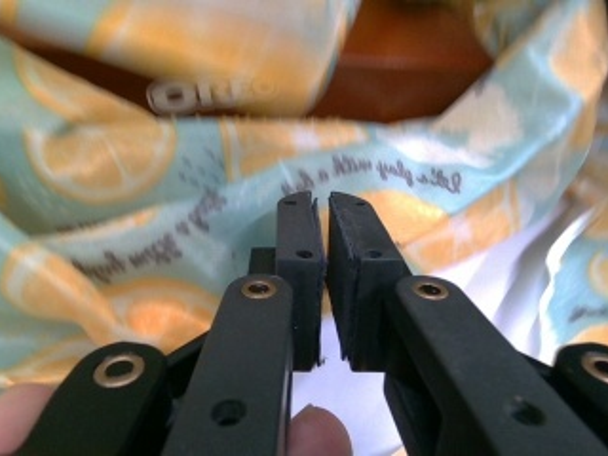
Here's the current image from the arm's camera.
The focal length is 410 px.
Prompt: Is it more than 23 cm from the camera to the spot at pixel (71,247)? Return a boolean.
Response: False

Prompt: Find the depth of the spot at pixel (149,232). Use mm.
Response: The spot at pixel (149,232) sits about 95 mm away.

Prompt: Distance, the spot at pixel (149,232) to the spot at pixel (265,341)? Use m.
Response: Roughly 0.05 m in a straight line.

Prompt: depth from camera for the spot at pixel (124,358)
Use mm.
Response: It's about 61 mm away.

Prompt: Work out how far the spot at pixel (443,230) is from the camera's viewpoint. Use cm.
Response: The spot at pixel (443,230) sits about 13 cm away.

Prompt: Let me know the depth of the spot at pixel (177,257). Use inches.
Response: Somewhere near 4 in.

